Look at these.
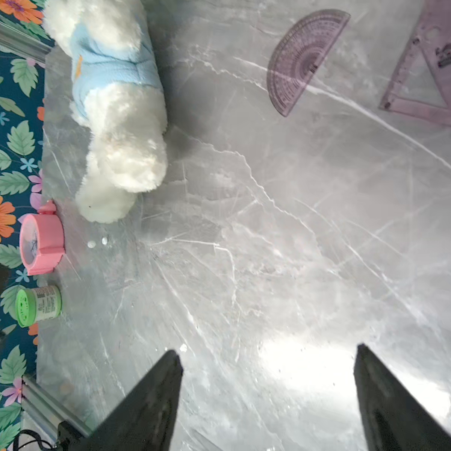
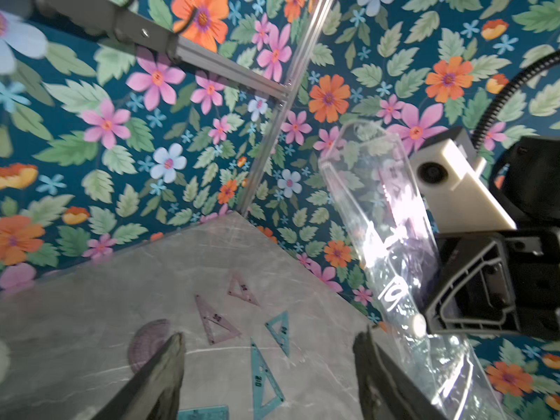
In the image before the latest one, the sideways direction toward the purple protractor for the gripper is right.
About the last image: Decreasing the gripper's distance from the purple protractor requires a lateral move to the left.
